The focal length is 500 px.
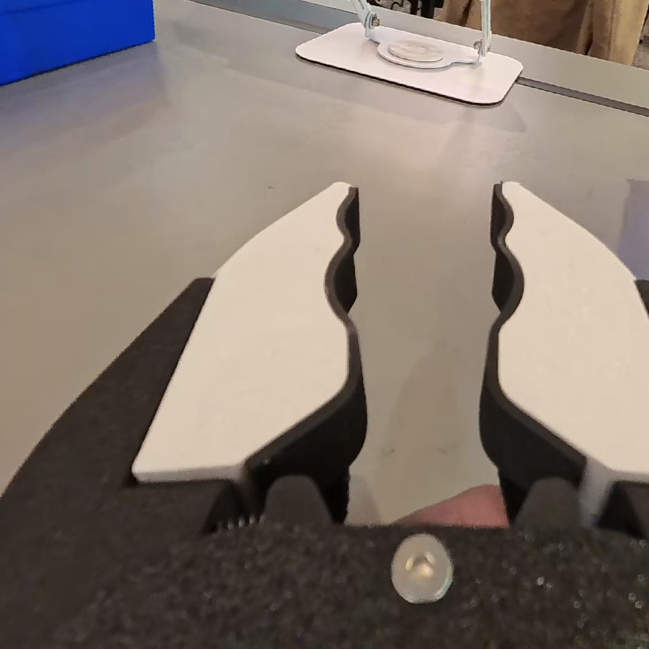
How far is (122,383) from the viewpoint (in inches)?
3.27

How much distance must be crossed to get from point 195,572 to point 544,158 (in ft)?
1.261

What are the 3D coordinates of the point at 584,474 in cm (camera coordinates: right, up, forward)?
(3.4, -1.9, 6.2)

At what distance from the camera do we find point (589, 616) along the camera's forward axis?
0.158ft

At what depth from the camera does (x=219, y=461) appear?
71 millimetres

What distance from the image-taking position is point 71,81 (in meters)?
0.422

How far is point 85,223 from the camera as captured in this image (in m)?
0.295

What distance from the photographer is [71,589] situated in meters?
0.064

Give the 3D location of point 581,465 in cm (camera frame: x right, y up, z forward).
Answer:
(3.3, -1.8, 6.3)

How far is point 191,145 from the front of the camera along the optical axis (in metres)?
0.354

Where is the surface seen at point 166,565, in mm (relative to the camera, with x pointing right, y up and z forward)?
(-14, -23, 60)

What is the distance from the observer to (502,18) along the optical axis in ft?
4.682

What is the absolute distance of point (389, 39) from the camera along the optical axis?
0.525m

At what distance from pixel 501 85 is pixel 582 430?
0.488 metres
